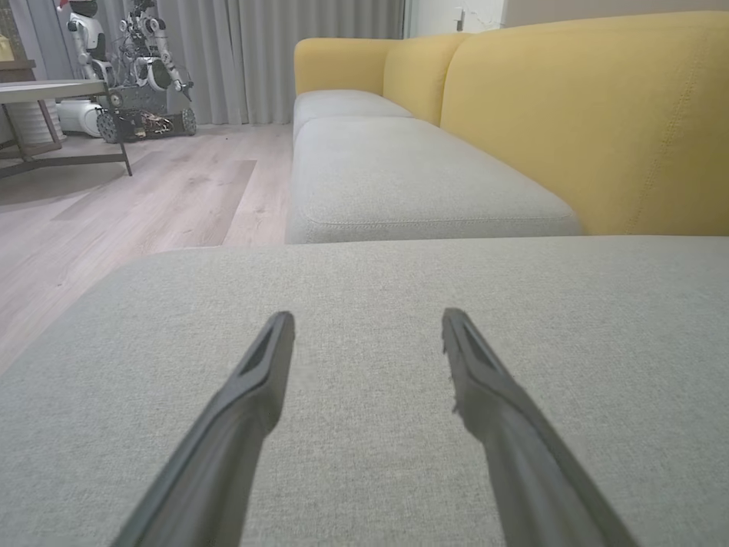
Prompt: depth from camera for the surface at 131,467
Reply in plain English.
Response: Its depth is about 21.4 centimeters.

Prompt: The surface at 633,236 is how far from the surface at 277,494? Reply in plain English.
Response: Around 57.8 centimeters.

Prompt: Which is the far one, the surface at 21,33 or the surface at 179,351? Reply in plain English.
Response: The surface at 21,33, it's more distant.

